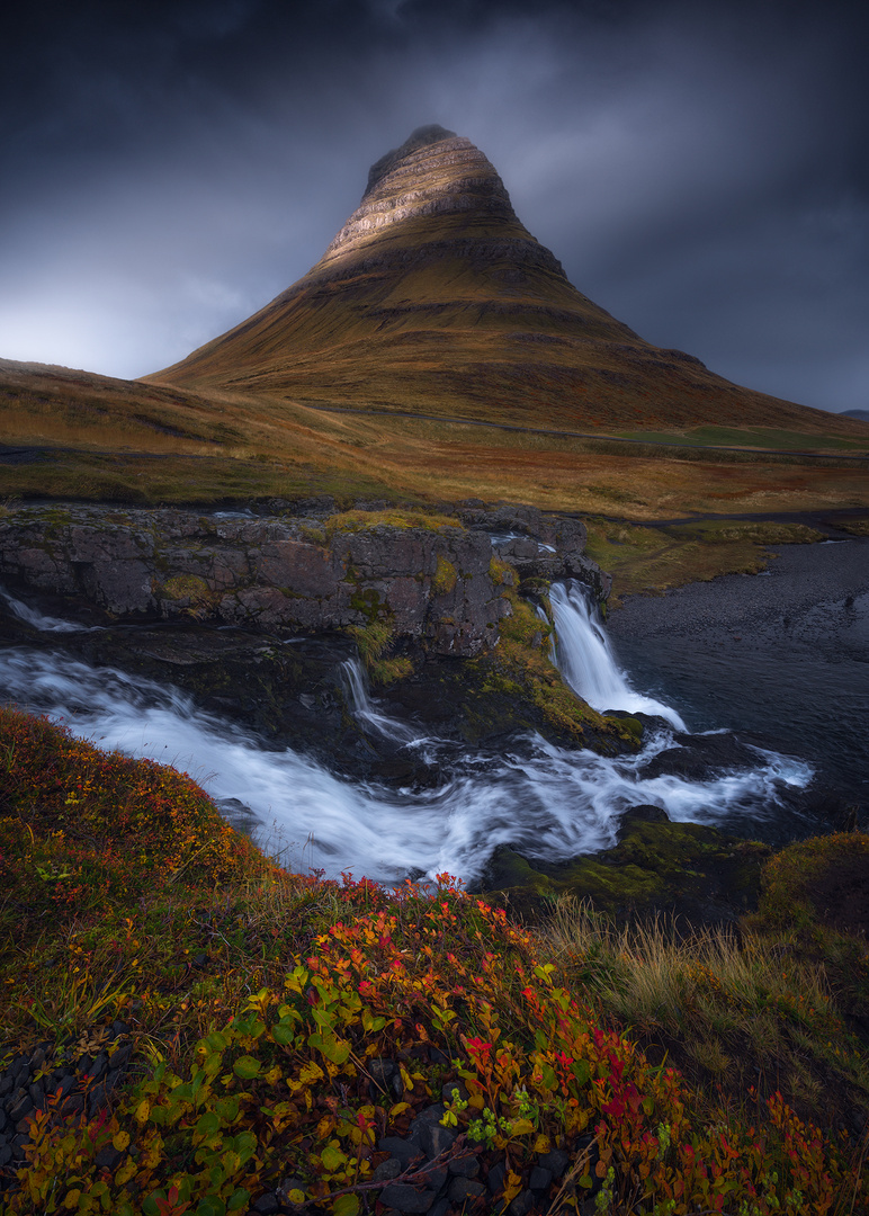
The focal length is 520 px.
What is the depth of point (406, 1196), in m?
2.21
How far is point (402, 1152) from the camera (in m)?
2.40
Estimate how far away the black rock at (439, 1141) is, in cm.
243.6
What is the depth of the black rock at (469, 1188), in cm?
227.9
